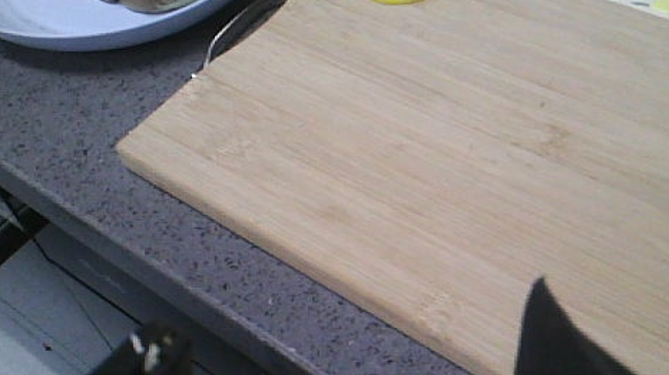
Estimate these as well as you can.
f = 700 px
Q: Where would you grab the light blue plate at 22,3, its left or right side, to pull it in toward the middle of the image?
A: right
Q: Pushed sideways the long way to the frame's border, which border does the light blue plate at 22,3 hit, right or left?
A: right
